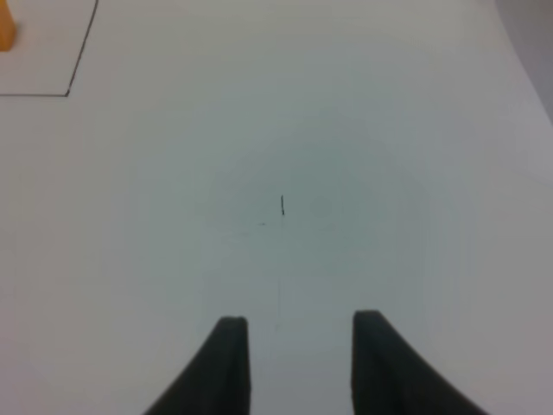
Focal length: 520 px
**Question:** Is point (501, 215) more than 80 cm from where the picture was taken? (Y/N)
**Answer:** N

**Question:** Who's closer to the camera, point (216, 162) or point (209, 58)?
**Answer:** point (216, 162)

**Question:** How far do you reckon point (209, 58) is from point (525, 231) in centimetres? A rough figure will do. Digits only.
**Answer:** 35

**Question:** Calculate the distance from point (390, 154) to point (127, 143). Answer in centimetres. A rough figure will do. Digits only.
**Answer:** 24

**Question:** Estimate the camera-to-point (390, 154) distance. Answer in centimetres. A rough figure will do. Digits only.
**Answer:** 48

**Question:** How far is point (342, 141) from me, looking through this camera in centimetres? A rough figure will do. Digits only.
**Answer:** 49

